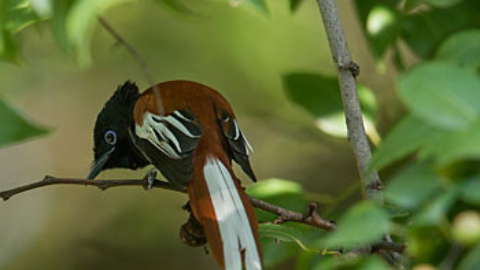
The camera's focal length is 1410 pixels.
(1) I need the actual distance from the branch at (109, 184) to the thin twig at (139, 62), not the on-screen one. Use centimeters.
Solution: 20.5 centimeters
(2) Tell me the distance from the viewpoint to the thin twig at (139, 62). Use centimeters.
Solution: 72.5 centimeters
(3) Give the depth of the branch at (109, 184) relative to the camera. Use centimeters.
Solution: 92.3 centimeters
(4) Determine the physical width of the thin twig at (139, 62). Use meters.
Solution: 0.003 meters
